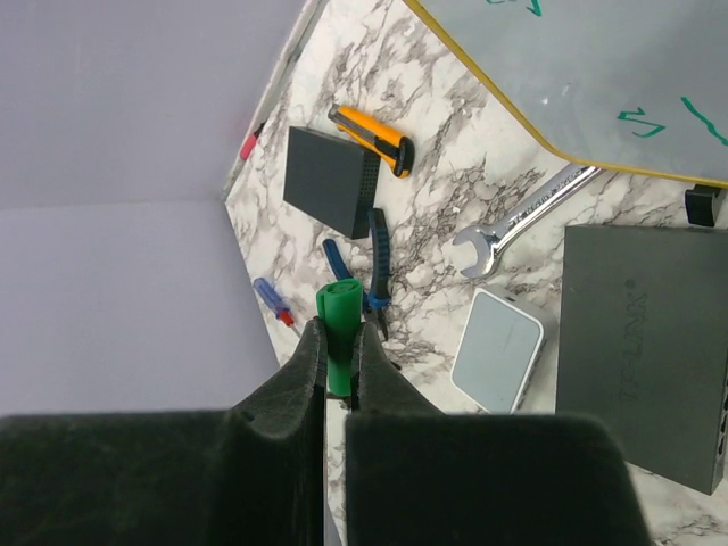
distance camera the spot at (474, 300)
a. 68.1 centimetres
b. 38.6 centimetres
b
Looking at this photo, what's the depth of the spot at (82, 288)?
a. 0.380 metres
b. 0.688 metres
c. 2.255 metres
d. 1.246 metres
b
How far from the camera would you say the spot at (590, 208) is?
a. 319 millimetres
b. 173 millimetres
a
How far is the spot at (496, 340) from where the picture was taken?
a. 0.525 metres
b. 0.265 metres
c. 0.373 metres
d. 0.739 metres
c
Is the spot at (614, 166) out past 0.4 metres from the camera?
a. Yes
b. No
b
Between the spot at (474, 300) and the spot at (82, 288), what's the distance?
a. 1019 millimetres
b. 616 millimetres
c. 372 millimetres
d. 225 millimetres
b
